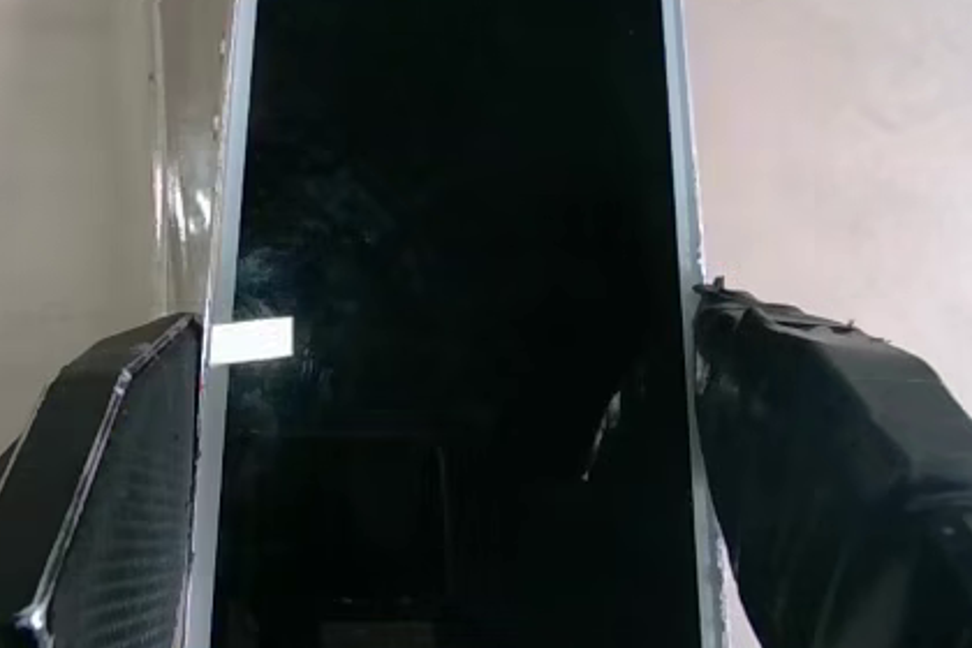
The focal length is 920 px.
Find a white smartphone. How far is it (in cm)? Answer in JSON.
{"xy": [454, 595], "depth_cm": 9.0}
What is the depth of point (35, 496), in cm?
6.4
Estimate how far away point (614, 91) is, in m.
0.11
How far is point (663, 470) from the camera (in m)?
0.10
